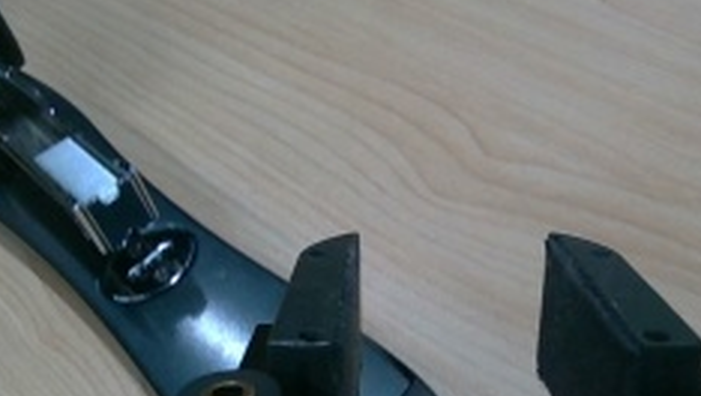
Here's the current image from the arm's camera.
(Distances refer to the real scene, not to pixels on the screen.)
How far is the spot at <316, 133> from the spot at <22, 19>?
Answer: 18.3 cm
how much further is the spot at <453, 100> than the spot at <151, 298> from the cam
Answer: 6.5 cm
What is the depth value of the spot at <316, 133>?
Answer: 24.4 cm
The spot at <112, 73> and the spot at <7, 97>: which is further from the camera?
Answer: The spot at <112, 73>
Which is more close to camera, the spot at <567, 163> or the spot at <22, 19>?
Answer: The spot at <567, 163>
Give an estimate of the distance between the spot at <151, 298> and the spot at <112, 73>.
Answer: 14.4 cm
